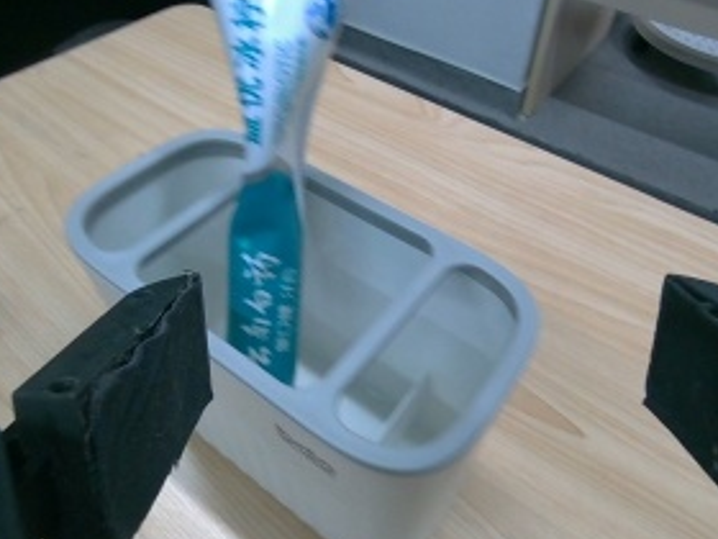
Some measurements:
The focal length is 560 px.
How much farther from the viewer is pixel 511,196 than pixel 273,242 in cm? 18.3
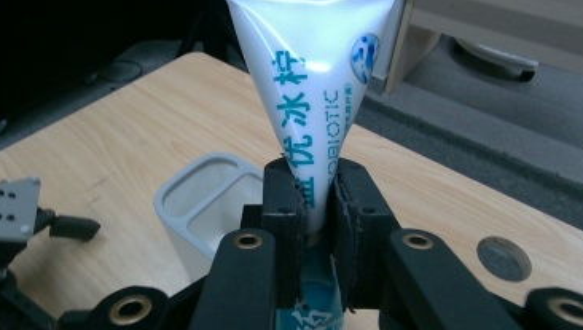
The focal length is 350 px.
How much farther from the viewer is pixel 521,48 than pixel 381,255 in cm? 108.6
